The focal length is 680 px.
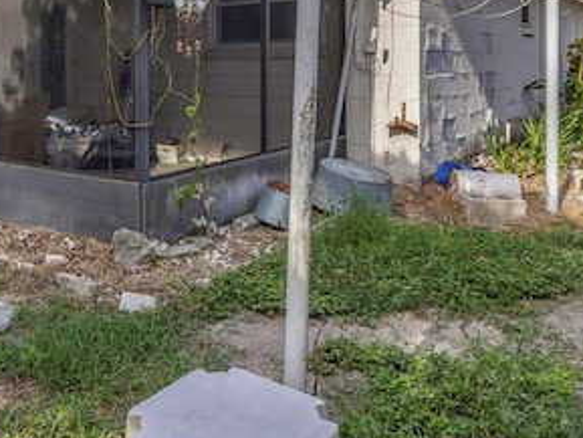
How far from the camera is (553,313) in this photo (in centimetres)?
386

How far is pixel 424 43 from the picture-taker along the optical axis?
6294 mm

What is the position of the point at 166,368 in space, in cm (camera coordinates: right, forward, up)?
(-53, 287, -62)

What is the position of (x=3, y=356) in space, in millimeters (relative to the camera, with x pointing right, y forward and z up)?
(-1245, 2847, -598)

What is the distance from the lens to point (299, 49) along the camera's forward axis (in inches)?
91.0

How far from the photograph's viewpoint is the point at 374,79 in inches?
254

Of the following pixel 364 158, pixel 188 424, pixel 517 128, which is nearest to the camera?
pixel 188 424

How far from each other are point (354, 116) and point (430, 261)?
8.28 feet

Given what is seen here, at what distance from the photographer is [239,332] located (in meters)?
3.40

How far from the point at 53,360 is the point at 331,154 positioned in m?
3.83

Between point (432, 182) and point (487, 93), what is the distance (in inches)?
90.0

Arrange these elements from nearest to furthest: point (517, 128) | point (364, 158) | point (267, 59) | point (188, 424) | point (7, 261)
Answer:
point (188, 424)
point (7, 261)
point (267, 59)
point (364, 158)
point (517, 128)

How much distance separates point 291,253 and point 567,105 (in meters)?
9.09

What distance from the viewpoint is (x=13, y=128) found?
16.7ft

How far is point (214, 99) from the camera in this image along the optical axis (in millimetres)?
5670

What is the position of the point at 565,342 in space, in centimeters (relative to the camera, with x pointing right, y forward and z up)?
(121, 346, -54)

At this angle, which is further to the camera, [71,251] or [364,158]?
[364,158]

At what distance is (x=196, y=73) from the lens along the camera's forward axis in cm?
536

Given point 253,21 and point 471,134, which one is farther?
point 471,134

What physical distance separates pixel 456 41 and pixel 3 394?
233 inches

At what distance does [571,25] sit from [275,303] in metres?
12.1

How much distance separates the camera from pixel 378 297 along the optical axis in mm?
3818

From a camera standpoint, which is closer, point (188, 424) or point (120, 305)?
point (188, 424)
